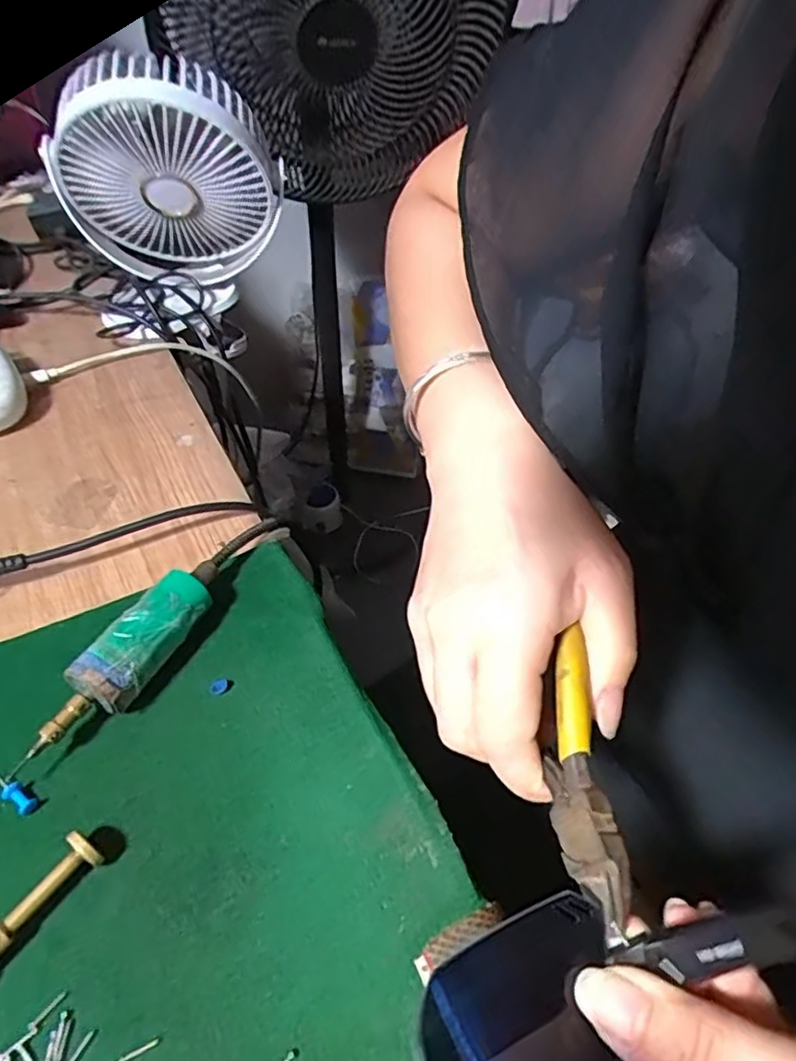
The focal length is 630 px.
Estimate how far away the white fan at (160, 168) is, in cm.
46.6
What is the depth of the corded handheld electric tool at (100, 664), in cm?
27.7
